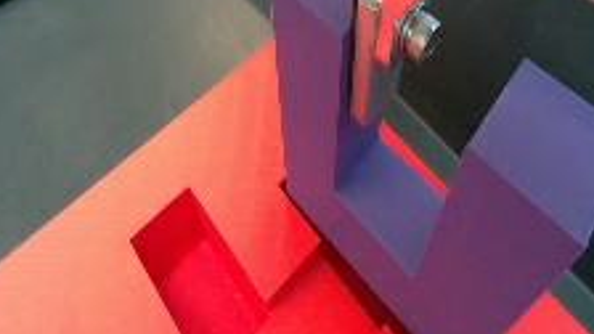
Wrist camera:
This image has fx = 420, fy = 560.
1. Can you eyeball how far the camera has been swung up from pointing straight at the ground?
33 degrees
